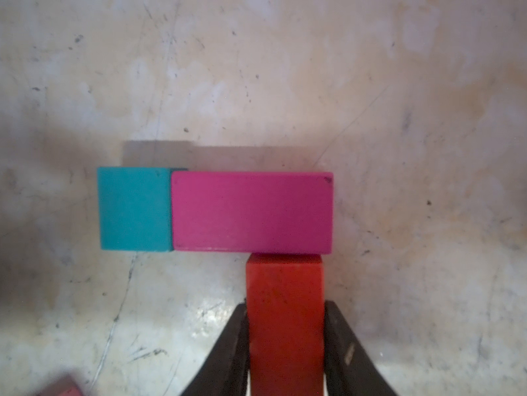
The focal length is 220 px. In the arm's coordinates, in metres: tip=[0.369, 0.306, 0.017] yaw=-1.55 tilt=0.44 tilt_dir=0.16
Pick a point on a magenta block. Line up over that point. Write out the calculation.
Magenta block: pixel (252, 212)
Going straight down, the gripper lands at: (283, 322)
Offset right in the image ≈ -0.011 m
Offset up in the image ≈ 0.045 m
Image right, in the arm's axes = (cos(yaw), sin(yaw)) = (cos(-1.55), sin(-1.55)) = (0.021, -1.000)
Image up, in the arm's axes = (-sin(yaw), cos(yaw)) = (1.000, 0.021)
Move = offset right × image right + offset up × image up = -0.011 × (0.021, -1.000) + 0.045 × (1.000, 0.021) = (0.045, 0.012) m
Goal = tip + move = (0.369, 0.306) + (0.045, 0.012) = (0.414, 0.318) m
Length of the move = √(0.045² + 0.012²) = 0.047 m
Lined up before moving (within 0.02 m)? 0.047 ≥ 0.02, so no
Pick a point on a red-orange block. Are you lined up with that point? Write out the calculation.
Red-orange block: pixel (285, 274)
Going straight down, the gripper lands at: (283, 322)
Offset right in the image ≈ 0.001 m
Offset up in the image ≈ 0.024 m
Image right, in the arm's axes = (cos(yaw), sin(yaw)) = (cos(-1.55), sin(-1.55)) = (0.021, -1.000)
Image up, in the arm's axes = (-sin(yaw), cos(yaw)) = (1.000, 0.021)
Move = offset right × image right + offset up × image up = 0.001 × (0.021, -1.000) + 0.024 × (1.000, 0.021) = (0.024, 0.000) m
Goal = tip + move = (0.369, 0.306) + (0.024, 0.000) = (0.393, 0.306) m
Length of the move = √(0.024² + 0.000²) = 0.024 m
Lined up (within 0.02 m)? 0.024 ≥ 0.02, so no
